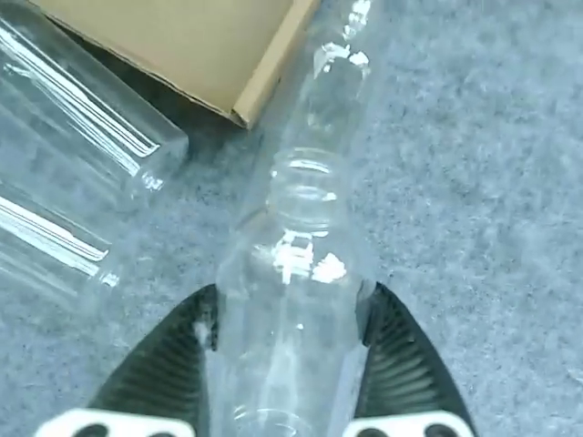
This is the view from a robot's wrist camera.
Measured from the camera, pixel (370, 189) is 19.5 centimeters away.
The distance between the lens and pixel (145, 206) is 19.3 centimeters.
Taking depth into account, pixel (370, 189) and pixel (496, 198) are 6.1 centimeters apart.
